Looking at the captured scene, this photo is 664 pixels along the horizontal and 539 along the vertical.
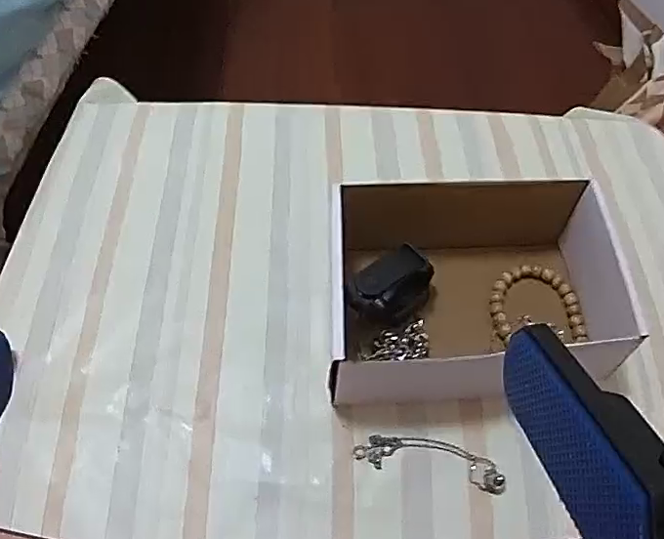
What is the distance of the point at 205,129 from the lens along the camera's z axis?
1.626 ft

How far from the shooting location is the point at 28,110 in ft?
1.79

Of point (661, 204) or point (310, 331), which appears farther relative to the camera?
point (661, 204)

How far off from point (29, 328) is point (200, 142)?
211 mm

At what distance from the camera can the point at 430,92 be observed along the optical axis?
3.983 feet

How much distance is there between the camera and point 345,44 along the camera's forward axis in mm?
1297

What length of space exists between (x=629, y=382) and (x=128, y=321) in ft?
1.14

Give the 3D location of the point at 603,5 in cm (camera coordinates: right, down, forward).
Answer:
(76.2, -66.9, 139.2)

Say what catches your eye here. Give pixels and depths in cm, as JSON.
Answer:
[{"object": "striped table", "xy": [173, 233], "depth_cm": 43.7}]

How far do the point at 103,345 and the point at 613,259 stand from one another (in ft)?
1.10

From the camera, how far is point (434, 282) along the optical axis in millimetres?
419

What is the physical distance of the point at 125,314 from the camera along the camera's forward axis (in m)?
0.40

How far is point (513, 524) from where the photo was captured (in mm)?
328

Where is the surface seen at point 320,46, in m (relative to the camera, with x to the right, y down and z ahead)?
(-0.020, -0.502, 1.290)

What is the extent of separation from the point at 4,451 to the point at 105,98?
0.38 metres

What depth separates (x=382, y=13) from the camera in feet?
4.50

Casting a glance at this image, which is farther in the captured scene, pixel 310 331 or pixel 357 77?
pixel 357 77

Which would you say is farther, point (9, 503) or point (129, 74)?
point (129, 74)
